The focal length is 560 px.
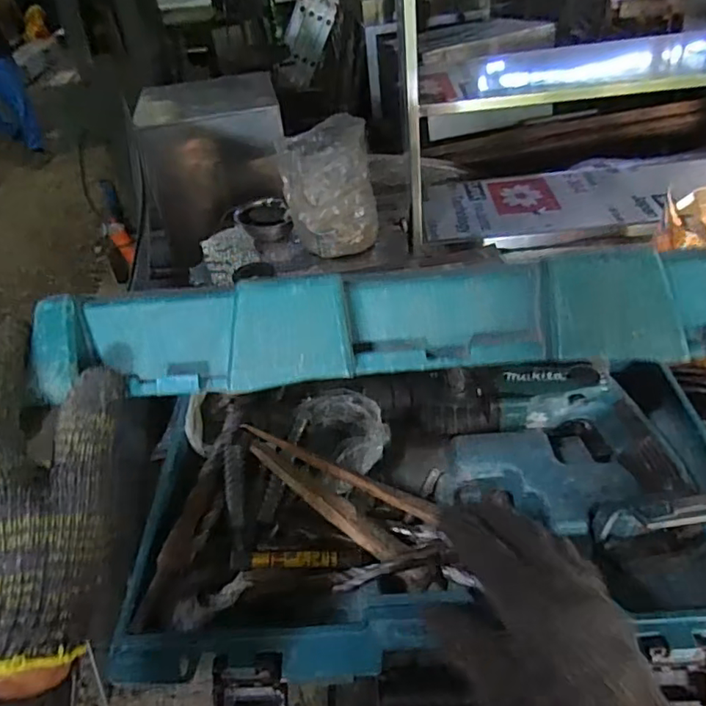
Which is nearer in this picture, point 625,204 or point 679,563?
point 679,563

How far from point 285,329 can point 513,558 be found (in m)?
0.18

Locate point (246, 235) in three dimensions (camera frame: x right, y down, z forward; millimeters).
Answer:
(-244, -269, 1284)

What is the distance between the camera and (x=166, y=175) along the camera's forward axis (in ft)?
5.43

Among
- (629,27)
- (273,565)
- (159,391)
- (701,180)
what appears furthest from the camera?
(629,27)

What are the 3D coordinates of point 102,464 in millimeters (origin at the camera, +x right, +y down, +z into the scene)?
(-125, 55, 278)

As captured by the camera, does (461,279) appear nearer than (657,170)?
Yes

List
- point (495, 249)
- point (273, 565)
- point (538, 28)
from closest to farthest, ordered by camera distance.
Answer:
1. point (273, 565)
2. point (495, 249)
3. point (538, 28)

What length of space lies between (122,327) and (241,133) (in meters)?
1.43

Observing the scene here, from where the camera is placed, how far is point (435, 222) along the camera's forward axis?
1.20m

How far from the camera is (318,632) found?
1.274 ft

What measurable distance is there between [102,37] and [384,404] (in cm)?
241.2

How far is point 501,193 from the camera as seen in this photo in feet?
4.21

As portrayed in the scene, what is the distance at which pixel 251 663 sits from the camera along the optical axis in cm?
38.2

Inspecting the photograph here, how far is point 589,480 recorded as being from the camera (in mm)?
469

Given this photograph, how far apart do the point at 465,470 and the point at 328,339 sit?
263 millimetres

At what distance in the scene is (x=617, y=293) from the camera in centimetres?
28.2

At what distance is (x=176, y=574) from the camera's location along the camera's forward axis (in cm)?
44.6

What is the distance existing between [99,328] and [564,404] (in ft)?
1.30

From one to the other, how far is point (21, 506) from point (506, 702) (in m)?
0.26

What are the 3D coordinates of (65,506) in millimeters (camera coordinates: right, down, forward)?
(-134, 72, 260)

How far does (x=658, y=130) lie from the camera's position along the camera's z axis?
5.478 feet

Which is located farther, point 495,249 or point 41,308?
point 495,249
